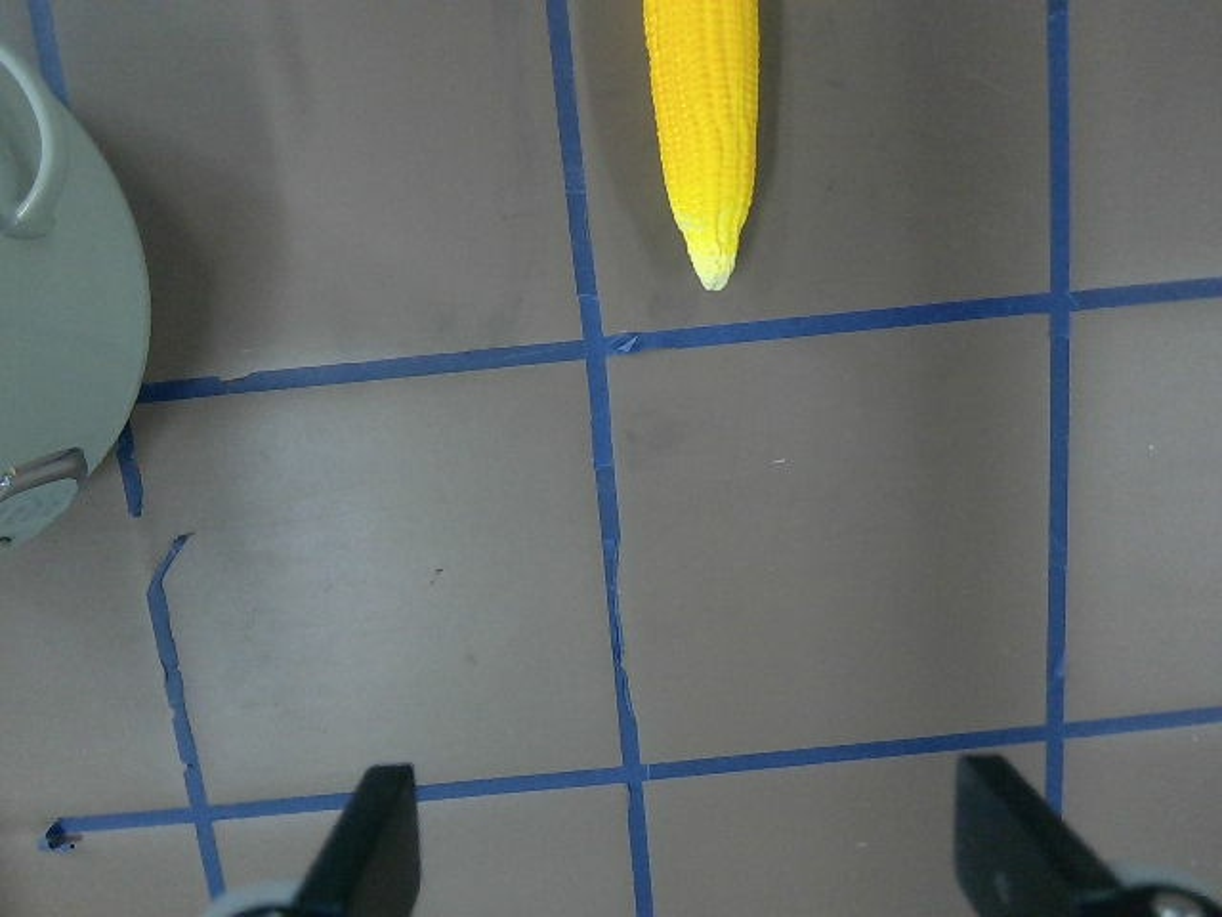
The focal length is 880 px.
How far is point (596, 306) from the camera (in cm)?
44.1
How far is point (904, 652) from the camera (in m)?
0.483
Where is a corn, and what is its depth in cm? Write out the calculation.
Position in the image: (701, 42)
Endpoints: (659, 145), (755, 145)
Size in pixels = 755 - 659 = 96 px
Physical size ~ 4.2 cm
Depth = focal length * physical size / size in pixels = 880 * 4.2 / 96 = 38.5 cm
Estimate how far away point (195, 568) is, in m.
0.466
